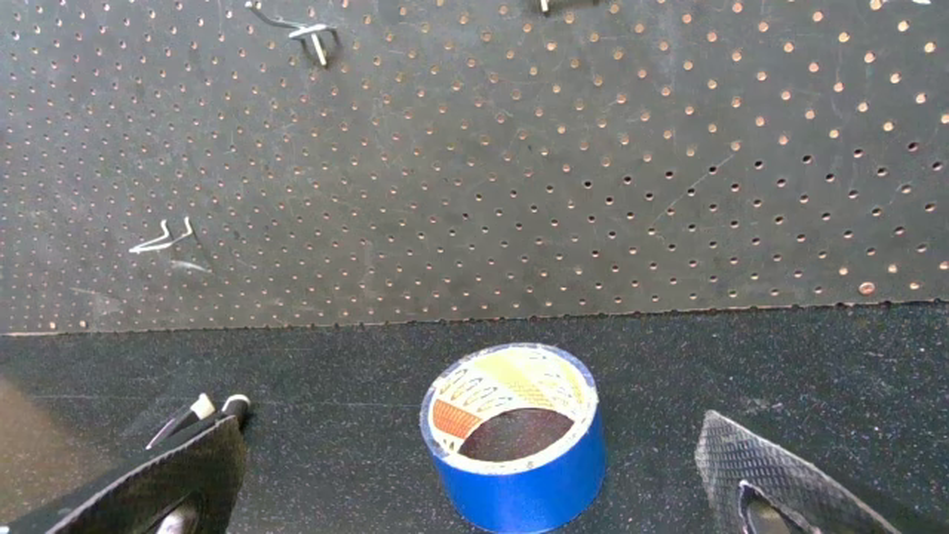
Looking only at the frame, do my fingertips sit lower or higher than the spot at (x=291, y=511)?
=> Higher
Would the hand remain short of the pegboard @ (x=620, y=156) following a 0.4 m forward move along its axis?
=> No
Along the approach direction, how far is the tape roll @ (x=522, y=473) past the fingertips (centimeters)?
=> 7.0 cm
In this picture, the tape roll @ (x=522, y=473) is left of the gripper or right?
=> Right
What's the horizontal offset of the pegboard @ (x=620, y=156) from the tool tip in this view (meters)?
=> 0.092 m to the right
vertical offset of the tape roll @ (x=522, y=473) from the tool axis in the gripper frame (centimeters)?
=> 10.2 cm down
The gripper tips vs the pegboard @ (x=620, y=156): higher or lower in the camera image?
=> Lower
